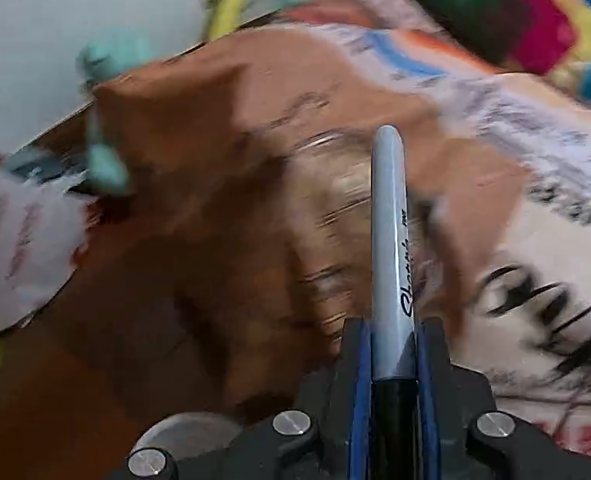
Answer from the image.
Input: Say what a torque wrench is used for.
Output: Tightening bolts to a set torque
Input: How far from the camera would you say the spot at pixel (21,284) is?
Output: 0.784 m
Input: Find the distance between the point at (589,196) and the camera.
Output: 0.409 m
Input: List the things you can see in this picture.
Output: A Sharpie marker, black gripper fingers, a brown surface, a white cloth-like item with dark markings, and a whitish bag-like item are in view.
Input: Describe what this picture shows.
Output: A black gripper with blue-edged fingers holds a grey and black marker upright in front of a blurry, cluttered background of brown, white and colourful items.
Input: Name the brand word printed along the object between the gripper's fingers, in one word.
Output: Sharpie
